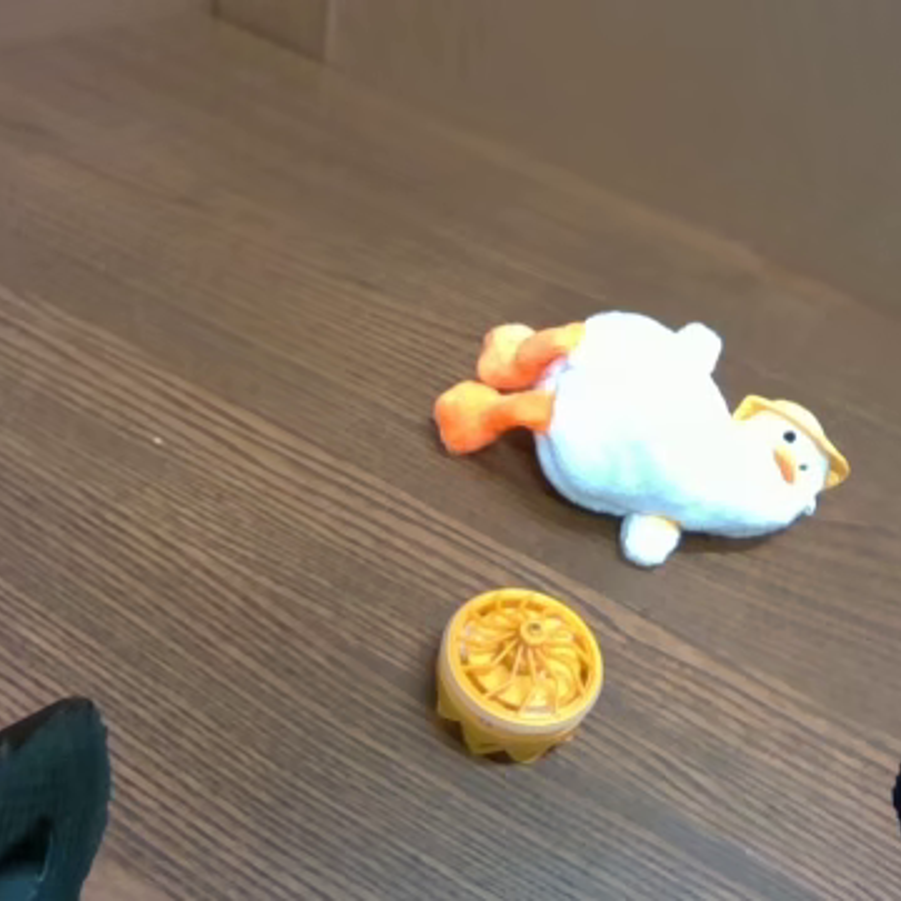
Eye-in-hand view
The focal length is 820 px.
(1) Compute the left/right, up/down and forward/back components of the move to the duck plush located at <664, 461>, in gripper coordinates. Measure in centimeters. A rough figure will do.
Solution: Move 6 cm right, 7 cm down and 21 cm forward.
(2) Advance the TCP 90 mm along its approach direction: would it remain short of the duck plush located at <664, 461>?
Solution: yes
